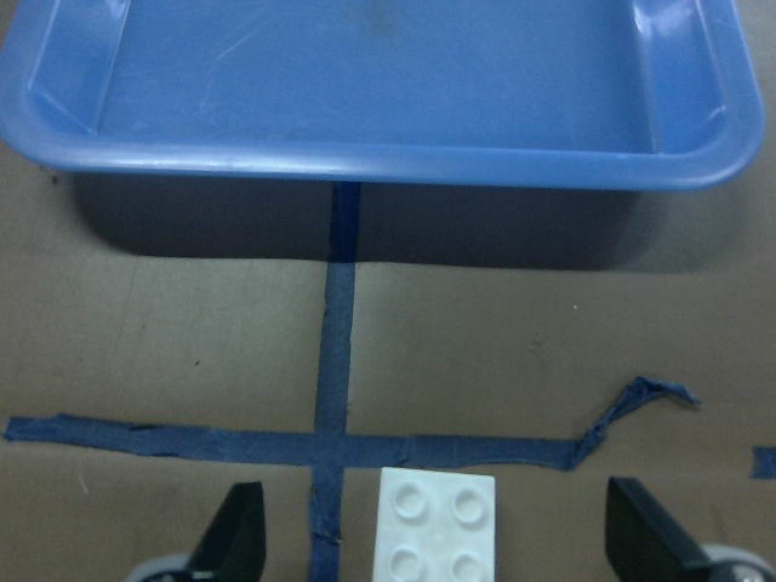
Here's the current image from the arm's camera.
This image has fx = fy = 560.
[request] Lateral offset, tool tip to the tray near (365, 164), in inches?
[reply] 0.8 in left, more or less.
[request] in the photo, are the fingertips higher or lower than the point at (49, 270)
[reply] The fingertips are lower in the photo.
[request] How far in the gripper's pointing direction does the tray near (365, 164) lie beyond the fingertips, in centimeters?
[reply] About 2.7 cm along the axis.
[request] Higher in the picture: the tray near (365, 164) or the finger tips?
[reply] In the picture, the tray near (365, 164) appears higher than the finger tips.
